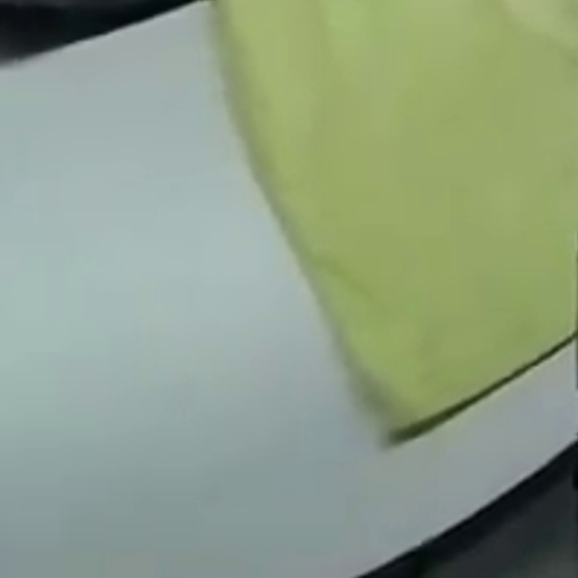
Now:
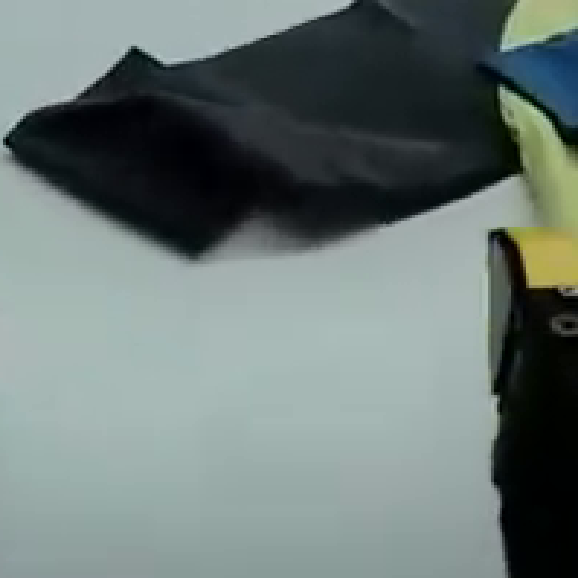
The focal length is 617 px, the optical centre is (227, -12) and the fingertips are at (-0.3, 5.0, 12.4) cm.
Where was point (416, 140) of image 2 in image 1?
out of view
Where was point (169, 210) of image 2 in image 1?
out of view
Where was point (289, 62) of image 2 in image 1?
out of view
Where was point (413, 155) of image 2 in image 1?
out of view
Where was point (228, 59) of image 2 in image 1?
out of view
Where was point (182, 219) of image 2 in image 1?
out of view
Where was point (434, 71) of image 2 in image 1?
out of view
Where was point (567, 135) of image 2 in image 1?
out of view
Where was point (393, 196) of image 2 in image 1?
[88, 20]
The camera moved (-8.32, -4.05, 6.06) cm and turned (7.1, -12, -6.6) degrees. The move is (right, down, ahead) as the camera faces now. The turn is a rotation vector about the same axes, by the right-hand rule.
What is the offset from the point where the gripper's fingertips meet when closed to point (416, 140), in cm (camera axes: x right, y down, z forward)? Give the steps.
In image 1: out of view, so can't triangulate
Depth by eye ≈ 27.6 cm
Right of the camera ≈ 8.9 cm
Down from the camera ≈ 7.2 cm
From the fingertips = (right, down, depth) − fingertips = (8.9, 7.2, 27.6) − (-0.3, 5.0, 12.4) = (9.2, 2.2, 15.2) cm
Is that point where the fingertips would close? no
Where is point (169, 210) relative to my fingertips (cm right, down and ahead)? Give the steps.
In image 1: out of view, so can't triangulate
Depth by eye ≈ 24.0 cm
Right of the camera ≈ -2.4 cm
Down from the camera ≈ 9.1 cm
From the fingertips = (right, down, depth) − fingertips = (-2.4, 9.1, 24.0) − (-0.3, 5.0, 12.4) = (-2.1, 4.1, 11.6) cm
Is that point where the fingertips would close? no
